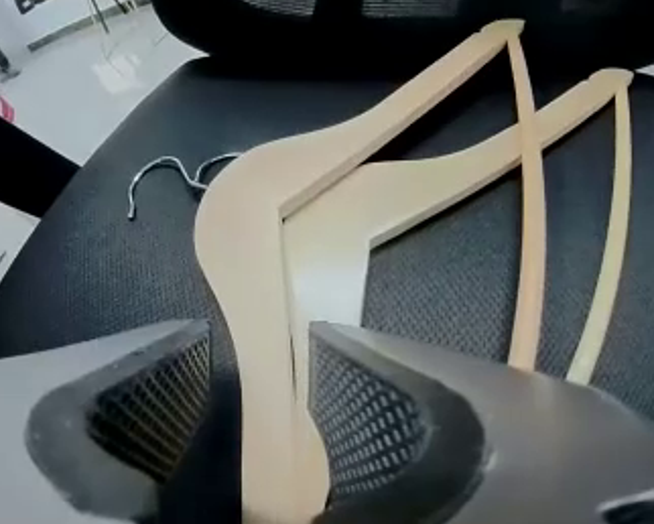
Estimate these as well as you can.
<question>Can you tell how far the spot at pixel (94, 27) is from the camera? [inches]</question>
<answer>62.6 inches.</answer>
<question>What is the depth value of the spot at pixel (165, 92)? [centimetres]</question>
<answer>21.9 centimetres.</answer>
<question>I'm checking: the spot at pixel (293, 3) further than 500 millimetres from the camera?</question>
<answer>No.</answer>
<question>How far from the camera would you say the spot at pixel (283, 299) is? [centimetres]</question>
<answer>13.9 centimetres.</answer>
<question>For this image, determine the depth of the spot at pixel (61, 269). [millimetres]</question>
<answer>150 millimetres.</answer>
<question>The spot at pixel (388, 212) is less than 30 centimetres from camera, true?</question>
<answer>Yes.</answer>
